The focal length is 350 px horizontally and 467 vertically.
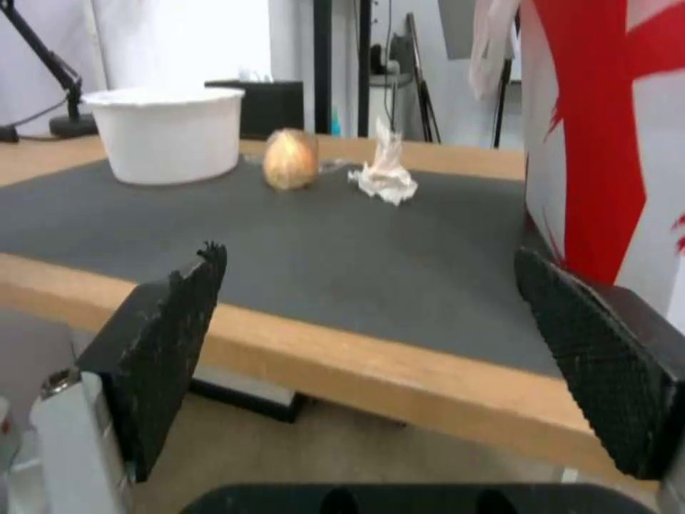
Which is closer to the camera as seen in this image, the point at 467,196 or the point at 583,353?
the point at 583,353

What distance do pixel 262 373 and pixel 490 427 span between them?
156 millimetres

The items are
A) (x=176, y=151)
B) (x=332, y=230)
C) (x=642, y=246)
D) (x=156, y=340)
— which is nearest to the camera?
(x=156, y=340)

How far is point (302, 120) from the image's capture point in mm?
910

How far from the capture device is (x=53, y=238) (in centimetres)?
36.6

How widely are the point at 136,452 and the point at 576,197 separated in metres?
0.262

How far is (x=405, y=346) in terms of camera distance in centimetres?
25.1

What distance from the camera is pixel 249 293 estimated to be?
0.984 feet

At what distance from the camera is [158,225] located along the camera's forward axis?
0.397m

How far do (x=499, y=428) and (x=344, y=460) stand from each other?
979 mm

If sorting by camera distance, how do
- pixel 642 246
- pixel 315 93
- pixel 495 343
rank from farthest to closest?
pixel 315 93 > pixel 495 343 > pixel 642 246

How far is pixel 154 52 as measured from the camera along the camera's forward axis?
958 mm

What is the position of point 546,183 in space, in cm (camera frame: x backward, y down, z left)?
(-27.8, -4.3, -16.4)

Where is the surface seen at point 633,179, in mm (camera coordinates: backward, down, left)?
(-184, -30, -156)

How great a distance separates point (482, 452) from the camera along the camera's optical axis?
1.132 metres

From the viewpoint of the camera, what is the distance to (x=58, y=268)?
32.6 centimetres

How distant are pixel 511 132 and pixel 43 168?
2.905m

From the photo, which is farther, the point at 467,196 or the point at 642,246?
the point at 467,196

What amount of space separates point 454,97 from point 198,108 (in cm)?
262.7

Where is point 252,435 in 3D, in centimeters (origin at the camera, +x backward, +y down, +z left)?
(-115.1, 45.8, 30.7)

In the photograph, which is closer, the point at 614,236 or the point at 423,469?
the point at 614,236

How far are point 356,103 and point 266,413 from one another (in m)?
1.075

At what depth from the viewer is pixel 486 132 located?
2.754m
